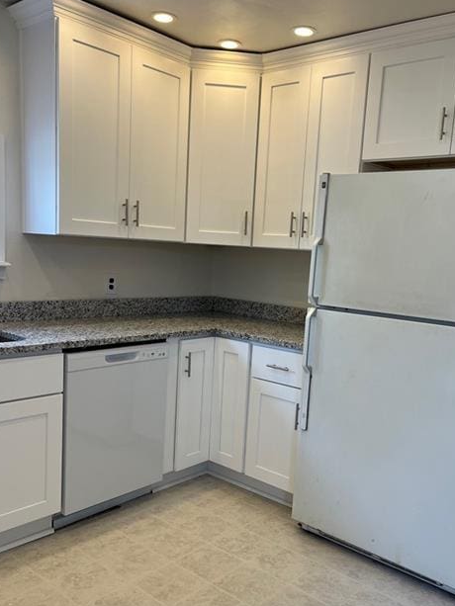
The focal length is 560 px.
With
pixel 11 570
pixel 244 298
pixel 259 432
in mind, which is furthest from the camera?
pixel 244 298

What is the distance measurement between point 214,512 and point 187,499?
20 centimetres

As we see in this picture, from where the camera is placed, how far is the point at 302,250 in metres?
3.33

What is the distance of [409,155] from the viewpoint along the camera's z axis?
2689 mm

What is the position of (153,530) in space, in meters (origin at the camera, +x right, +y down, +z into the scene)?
(-0.35, 1.09, 2.64)

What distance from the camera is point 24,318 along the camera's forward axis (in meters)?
2.94

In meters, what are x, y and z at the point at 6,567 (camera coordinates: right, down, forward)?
(-0.91, 1.09, 2.27)

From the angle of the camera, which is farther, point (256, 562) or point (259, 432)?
point (259, 432)

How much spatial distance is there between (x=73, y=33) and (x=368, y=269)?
1737 millimetres

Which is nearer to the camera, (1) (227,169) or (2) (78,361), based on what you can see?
(2) (78,361)

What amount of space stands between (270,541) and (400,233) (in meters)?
1.54

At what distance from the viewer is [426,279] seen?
2197mm

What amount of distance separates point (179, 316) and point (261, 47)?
1616 millimetres

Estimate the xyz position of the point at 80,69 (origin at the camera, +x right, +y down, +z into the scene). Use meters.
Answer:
(-0.69, -1.10, 2.73)

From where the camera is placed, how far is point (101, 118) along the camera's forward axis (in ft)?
9.31

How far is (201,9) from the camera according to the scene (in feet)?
8.74

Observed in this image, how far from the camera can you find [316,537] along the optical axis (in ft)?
8.67

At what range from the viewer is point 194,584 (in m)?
2.23

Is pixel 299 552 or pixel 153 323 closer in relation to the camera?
pixel 299 552

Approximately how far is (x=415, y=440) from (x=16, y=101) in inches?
97.1

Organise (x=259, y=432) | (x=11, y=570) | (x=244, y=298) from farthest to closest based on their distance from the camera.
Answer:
(x=244, y=298) > (x=259, y=432) > (x=11, y=570)

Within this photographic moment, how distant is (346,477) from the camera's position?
2.47 metres

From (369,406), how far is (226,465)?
43.1 inches
